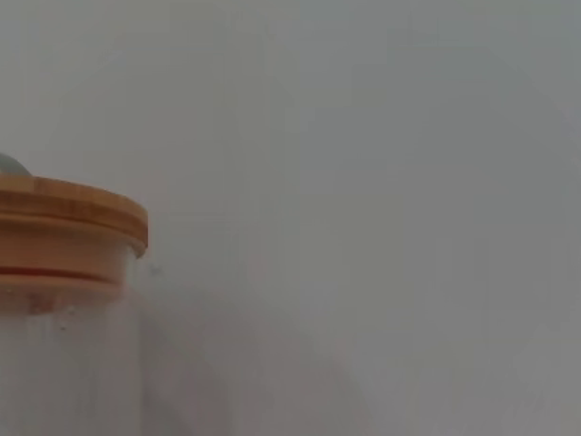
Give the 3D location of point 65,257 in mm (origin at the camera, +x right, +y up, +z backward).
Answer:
(-78, -14, -288)

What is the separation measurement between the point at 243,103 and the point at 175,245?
3.08 inches

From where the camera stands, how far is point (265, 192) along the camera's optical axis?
402 millimetres

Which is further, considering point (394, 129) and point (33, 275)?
point (394, 129)

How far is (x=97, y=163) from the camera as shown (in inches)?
17.12

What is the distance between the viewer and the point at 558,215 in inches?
14.07

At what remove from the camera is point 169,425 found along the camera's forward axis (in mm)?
396

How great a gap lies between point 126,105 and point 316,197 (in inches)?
4.63

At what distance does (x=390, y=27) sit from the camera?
1.308 feet

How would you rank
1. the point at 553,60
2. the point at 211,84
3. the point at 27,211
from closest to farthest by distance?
1. the point at 27,211
2. the point at 553,60
3. the point at 211,84

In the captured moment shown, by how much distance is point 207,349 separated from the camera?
0.396 m

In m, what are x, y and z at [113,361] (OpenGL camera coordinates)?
(-0.066, -0.054, -0.306)

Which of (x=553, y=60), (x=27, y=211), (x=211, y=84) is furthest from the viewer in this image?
(x=211, y=84)

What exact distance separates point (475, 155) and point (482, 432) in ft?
0.404

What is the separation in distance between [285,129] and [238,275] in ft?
0.245

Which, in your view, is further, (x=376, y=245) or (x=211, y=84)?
(x=211, y=84)

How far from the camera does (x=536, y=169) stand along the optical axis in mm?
364

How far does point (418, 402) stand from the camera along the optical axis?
0.359 m

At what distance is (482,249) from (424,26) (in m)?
0.110

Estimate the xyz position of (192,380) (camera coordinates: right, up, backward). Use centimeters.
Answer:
(-4.8, -7.9, -39.6)

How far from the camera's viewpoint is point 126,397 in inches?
12.27

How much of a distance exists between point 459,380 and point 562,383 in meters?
0.043

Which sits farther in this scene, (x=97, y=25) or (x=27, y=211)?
(x=97, y=25)
